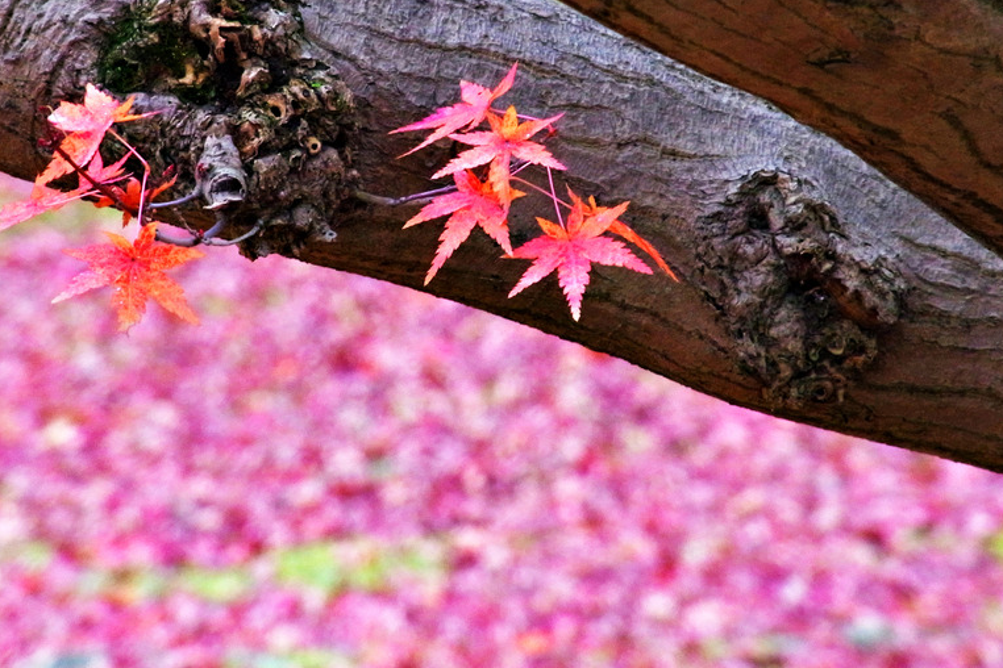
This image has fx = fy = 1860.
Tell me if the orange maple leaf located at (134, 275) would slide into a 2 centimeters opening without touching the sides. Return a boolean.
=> false
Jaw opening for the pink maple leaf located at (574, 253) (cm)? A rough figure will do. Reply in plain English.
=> The real-world width of the pink maple leaf located at (574, 253) is close to 5 centimeters.
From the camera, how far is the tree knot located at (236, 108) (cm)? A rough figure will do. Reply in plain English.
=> The distance between the lens and the tree knot located at (236, 108) is 67 centimeters.
